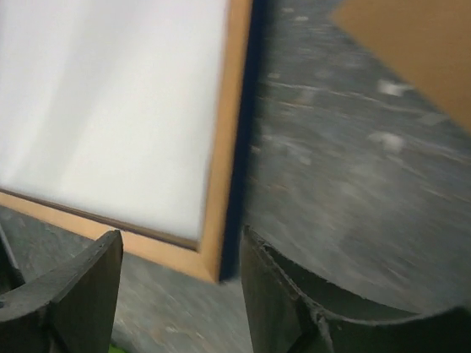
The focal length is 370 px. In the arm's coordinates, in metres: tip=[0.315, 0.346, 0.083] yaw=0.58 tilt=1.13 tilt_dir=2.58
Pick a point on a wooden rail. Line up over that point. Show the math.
Wooden rail: at (224, 144)
Spot straight below the gripper: (270, 234)
Gap right in the image ≈ -0.016 m
Gap up in the image ≈ 0.050 m
Image right, in the arm's axes = (cos(yaw), sin(yaw)) = (cos(0.58), sin(0.58)) = (0.836, 0.548)
Image up, in the arm's axes = (-sin(yaw), cos(yaw)) = (-0.548, 0.836)
Move = gap right * image right + gap up * image up = -0.016 * (0.836, 0.548) + 0.050 * (-0.548, 0.836) = (-0.041, 0.033) m
Target = tip + move = (0.315, 0.346) + (-0.041, 0.033) = (0.274, 0.379) m
Length of the move = sqrt((-0.041)^2 + 0.033^2) = 0.053 m
Lined up already (within 0.02 m)? 0.053 >= 0.02, so no
